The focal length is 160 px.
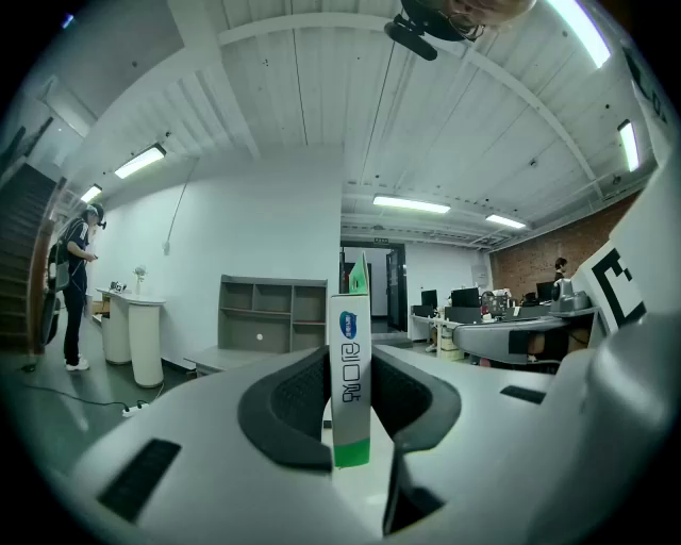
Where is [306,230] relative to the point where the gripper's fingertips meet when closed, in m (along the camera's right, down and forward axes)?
(-0.292, -0.387, 1.180)

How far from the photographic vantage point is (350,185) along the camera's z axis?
2120 millimetres

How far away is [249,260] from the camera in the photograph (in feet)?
3.958

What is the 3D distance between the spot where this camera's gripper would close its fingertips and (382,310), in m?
4.372

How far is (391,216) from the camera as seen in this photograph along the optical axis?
9.606 ft

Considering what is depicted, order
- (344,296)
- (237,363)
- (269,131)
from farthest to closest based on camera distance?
1. (269,131)
2. (237,363)
3. (344,296)

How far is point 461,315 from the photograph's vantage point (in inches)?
81.52

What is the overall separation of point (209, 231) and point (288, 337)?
3.927 feet

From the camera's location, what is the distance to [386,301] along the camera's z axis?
4.250m

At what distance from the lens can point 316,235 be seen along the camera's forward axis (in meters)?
1.291

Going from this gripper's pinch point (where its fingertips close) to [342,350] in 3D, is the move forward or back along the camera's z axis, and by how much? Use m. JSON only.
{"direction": "back", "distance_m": 0.020}

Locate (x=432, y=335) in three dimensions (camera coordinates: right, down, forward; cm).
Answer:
(198.3, 142.1, 308.5)

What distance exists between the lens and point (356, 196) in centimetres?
212.9

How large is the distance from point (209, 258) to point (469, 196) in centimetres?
367.6

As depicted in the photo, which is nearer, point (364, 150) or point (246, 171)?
point (246, 171)

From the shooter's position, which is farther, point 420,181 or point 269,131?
point 420,181

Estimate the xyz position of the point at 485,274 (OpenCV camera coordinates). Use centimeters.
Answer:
(450.8, 10.8, 402.7)

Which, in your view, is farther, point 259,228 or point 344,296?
point 259,228

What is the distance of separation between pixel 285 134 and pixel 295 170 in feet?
1.476

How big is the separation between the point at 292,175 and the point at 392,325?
4.070 m

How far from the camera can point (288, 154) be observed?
55.51 inches

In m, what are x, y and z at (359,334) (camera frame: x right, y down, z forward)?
(0.011, 0.038, 0.092)

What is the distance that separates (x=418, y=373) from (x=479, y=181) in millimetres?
2986

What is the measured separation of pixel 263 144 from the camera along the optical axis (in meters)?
1.381

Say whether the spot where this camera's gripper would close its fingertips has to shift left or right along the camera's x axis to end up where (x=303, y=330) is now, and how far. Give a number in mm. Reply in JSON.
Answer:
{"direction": "left", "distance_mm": 294}

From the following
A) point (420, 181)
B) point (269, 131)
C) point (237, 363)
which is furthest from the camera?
point (420, 181)

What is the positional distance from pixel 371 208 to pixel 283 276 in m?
2.110
